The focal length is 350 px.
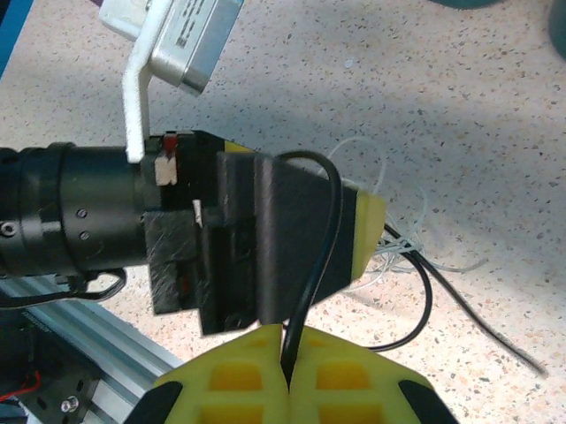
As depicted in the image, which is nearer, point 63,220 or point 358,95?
point 63,220

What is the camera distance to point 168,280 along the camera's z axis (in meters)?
0.12

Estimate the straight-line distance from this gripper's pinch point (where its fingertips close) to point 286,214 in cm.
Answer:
3.8

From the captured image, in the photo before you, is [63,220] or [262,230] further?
[63,220]

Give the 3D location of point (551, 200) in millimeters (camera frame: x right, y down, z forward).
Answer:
(168, -10, 216)

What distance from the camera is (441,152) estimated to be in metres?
0.24

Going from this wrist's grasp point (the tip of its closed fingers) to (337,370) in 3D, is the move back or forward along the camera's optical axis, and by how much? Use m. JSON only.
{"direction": "back", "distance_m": 0.022}

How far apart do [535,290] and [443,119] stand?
127mm

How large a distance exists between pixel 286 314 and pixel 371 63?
230 millimetres

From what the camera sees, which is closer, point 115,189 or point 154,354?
point 115,189

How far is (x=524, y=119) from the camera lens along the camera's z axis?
0.749 feet

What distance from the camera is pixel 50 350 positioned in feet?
1.09

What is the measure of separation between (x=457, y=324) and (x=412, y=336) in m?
0.03

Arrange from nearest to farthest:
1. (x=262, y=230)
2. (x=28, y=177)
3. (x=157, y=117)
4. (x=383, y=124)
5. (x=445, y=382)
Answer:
(x=262, y=230) → (x=28, y=177) → (x=445, y=382) → (x=383, y=124) → (x=157, y=117)

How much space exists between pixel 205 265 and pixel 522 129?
22.8 centimetres

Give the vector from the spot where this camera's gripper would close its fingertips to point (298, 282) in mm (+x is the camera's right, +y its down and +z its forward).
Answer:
(3, -12, 22)

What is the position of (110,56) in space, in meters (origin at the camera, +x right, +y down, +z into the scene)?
(-0.195, -0.179, 0.384)

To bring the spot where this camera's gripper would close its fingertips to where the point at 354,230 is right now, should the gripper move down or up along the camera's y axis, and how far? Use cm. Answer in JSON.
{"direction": "up", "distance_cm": 3.0}

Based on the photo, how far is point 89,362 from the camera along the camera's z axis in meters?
0.32

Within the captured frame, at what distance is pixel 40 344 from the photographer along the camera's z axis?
13.28 inches

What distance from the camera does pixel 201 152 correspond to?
0.16 metres

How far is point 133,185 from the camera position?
137 millimetres

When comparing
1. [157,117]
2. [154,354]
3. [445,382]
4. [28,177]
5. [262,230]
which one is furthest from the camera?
[157,117]

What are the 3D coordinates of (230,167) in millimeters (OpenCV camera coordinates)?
(-17, -15, 106)

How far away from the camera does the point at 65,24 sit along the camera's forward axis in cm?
42.2

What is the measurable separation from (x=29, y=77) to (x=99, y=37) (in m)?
0.12

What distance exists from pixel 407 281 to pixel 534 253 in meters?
0.08
